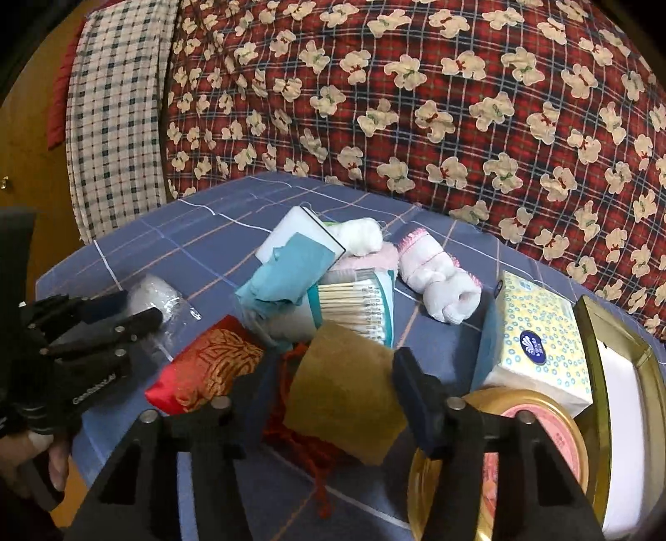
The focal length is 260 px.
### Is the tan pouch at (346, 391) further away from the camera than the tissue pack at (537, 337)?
No

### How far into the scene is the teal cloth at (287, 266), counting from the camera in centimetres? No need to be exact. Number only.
16

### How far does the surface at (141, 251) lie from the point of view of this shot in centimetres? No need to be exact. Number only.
25

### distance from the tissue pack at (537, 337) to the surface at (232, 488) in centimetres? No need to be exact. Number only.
19

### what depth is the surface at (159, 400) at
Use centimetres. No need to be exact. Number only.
11

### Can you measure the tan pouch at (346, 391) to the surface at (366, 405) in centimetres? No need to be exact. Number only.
1

